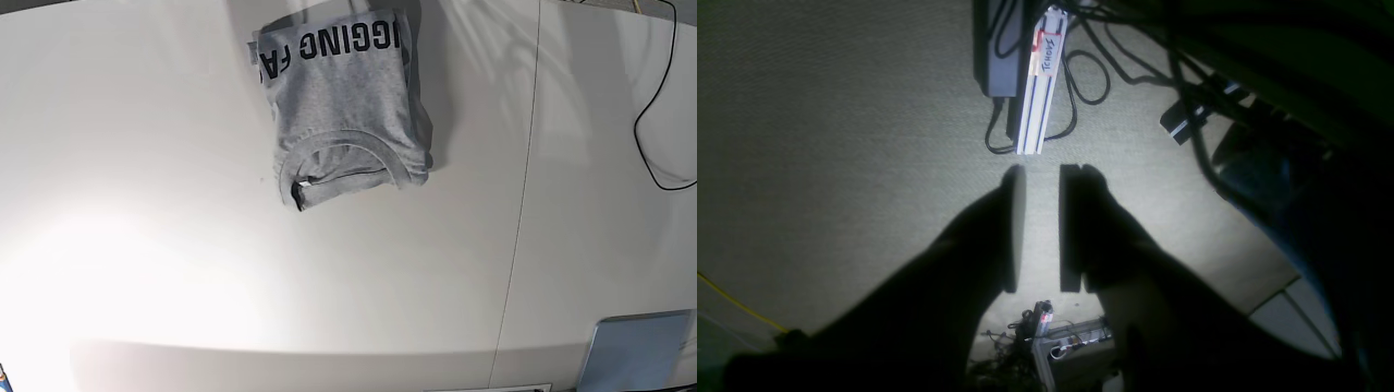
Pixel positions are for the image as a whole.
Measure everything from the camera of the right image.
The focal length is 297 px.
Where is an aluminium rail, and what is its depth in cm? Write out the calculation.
Position in the image: (1041, 81)
Edge pixels: (1026, 78), (1054, 84)
Size in pixels = sqrt((1054 - 1026)^2 + (84 - 78)^2) = 29 px
Actual size ≈ 5.2 cm
Distance = focal length * actual size / size in pixels = 297 * 5.2 / 29 = 53.3 cm
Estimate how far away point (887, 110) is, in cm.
58.2
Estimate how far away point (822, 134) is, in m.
0.581
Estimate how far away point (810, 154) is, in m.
0.602
